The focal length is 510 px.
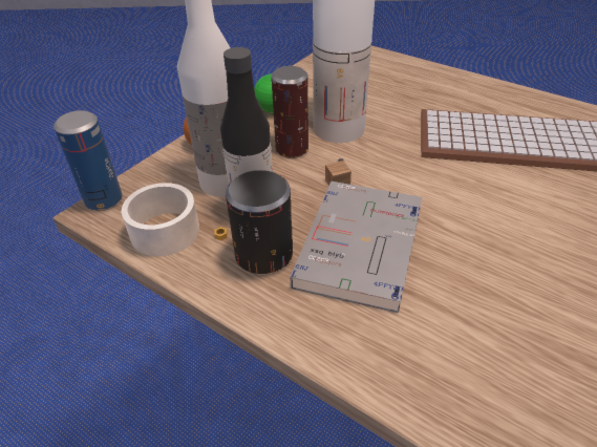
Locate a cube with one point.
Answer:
(338, 173)

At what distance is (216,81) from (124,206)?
0.650 ft

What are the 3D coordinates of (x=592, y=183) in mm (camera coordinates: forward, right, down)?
(746, 434, -60)

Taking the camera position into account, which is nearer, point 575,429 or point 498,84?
point 575,429

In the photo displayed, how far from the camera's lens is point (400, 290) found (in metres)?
0.577

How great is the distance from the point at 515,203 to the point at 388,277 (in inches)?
10.03

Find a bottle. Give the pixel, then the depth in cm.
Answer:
[204,83], 61.8 cm

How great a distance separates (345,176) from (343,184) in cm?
1.7

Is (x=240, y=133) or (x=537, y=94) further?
(x=537, y=94)

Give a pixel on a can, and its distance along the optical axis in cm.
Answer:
(88, 160), 66.1 cm

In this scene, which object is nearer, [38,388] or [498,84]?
[498,84]

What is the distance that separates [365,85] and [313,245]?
299mm

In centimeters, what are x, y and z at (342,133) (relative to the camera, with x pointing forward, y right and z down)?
(82.4, 7.1, -14.6)

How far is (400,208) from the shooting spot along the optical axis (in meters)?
0.681

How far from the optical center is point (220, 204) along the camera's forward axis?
2.388ft

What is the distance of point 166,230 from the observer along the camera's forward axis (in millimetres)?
627

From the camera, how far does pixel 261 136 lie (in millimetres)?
607

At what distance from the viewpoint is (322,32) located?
72.4 cm

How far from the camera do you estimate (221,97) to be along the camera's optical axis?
63.6cm

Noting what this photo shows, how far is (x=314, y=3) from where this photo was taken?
717 mm
